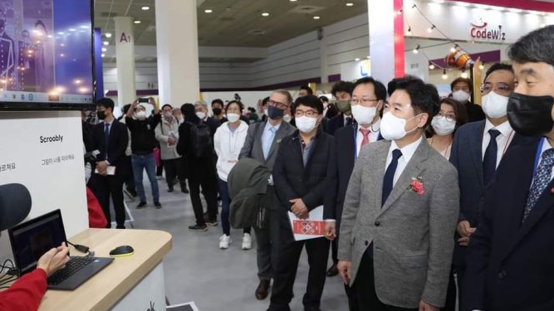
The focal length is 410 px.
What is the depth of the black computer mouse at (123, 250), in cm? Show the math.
Edge pixels: (109, 253), (134, 249)
Real size ≈ 10.5 cm
Size in the image = √((134 − 109)² + (253 − 249)²) = 25 px
Distance = focal length × real size ÷ size in the image = 410 × 10.5 ÷ 25 = 172.2 cm
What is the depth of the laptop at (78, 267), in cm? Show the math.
Edge pixels: (20, 224), (84, 283)
Real size ≈ 31.8 cm
Size in the image = √((84 − 20)² + (283 − 224)²) = 87 px
Distance = focal length × real size ÷ size in the image = 410 × 31.8 ÷ 87 = 149.9 cm
